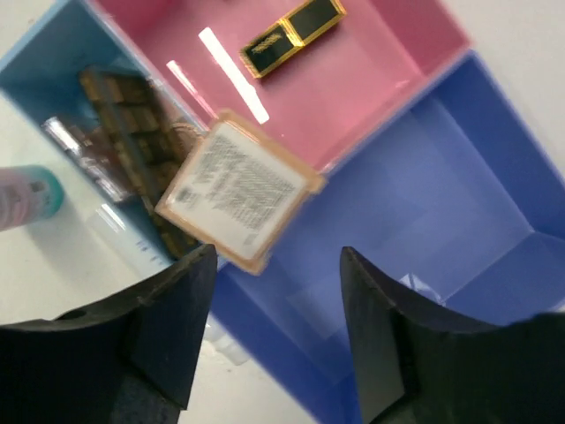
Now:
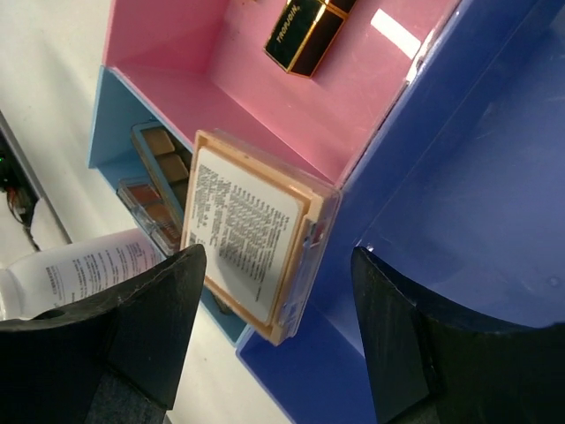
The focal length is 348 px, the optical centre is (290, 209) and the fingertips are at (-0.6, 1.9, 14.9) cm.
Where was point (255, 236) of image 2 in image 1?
[260, 197]
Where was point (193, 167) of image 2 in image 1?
[204, 134]
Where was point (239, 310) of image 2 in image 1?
[221, 249]
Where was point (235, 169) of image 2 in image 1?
[255, 146]
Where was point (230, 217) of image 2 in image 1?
[239, 180]
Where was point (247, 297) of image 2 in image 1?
[236, 240]
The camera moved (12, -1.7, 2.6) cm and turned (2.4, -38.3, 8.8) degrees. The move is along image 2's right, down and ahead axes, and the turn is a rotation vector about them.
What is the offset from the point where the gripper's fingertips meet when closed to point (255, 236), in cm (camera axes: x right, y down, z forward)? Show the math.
Same point in image 1: (260, 197)
Lens distortion: small
With the camera's turn undone = (260, 197) rotated by (-2.4, 38.3, -8.8) degrees = (517, 196)
Shift in x = 517 − 255 = 262 px
Pixels from centre = 517 − 290 = 227 px
Depth = (focal length × move right − pixels from centre × move ahead) / shift = (348 × 12 − 227 × 2.6) / 262 = (4176 − 590.2) / 262 = 3585.8 / 262 = 13.7 cm
Right of the camera = (x − centre x) × depth / focal length = (255 − 290) × 13.7 / 348 = -1.4 cm
Down from the camera = (y − centre y) × depth / focal length = (236 − 209) × 13.7 / 348 = 1.1 cm
From the fingertips = (right, down, depth) − fingertips = (-1.4, 1.1, 13.7) − (-0.6, 1.9, 14.9) = (-0.8, -0.8, -1.2) cm
Is that point where the fingertips would close? maybe
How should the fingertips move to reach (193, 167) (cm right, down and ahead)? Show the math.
Same point in image 1: (204, 134)
Lens distortion: small
With the camera's turn undone = (204, 134) rotated by (-2.4, 38.3, -8.8) degrees = (436, 142)
Shift in x = 436 − 193 = 243 px
Pixels from centre = 436 − 290 = 146 px
Depth = (focal length × move right − pixels from centre × move ahead) / shift = (348 × 12 − 146 × 2.6) / 243 = (4176 − 379.6) / 243 = 3796.4 / 243 = 15.6 cm
Right of the camera = (x − centre x) × depth / focal length = (193 − 290) × 15.6 / 348 = -4.3 cm
Down from the camera = (y − centre y) × depth / focal length = (167 − 209) × 15.6 / 348 = -1.9 cm
From the fingertips = (right, down, depth) − fingertips = (-4.3, -1.9, 15.6) − (-0.6, 1.9, 14.9) = (-3.7, -3.8, 0.7) cm
Is that point where the fingertips would close? no
